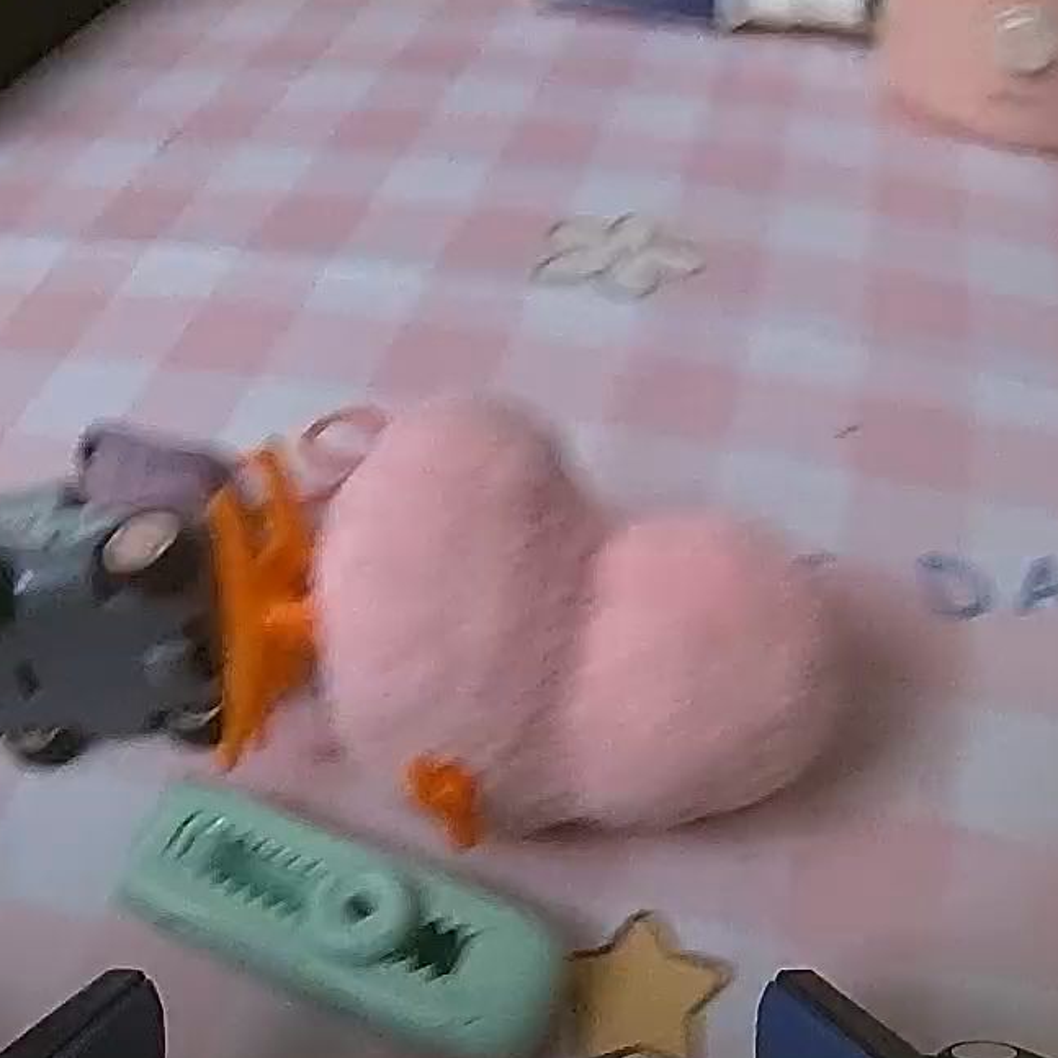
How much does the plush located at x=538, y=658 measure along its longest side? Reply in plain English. around 78mm
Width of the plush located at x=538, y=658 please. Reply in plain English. The plush located at x=538, y=658: about 51mm.
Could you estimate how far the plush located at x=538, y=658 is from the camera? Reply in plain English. The plush located at x=538, y=658 sits about 168mm away.
